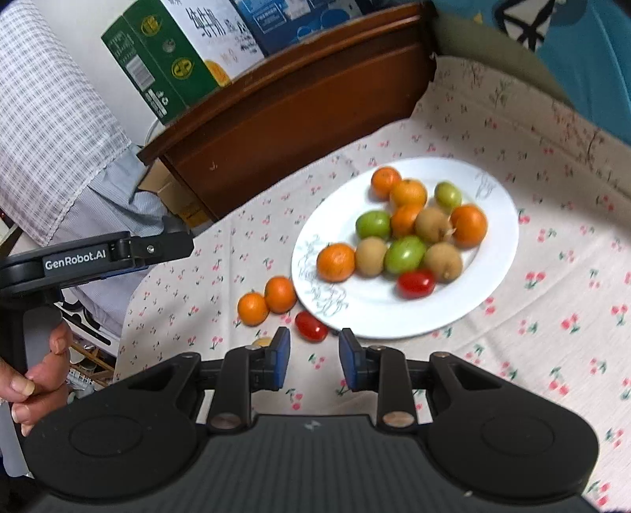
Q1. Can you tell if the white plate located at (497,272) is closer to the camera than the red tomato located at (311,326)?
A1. yes

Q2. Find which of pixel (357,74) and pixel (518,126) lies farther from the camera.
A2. pixel (357,74)

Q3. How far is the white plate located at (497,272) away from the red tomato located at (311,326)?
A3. approximately 141 mm

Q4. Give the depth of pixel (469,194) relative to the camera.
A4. approximately 230 mm

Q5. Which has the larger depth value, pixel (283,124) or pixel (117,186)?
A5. pixel (117,186)

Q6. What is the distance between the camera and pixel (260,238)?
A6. approximately 351 mm

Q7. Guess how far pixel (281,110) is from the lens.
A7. approximately 371 mm

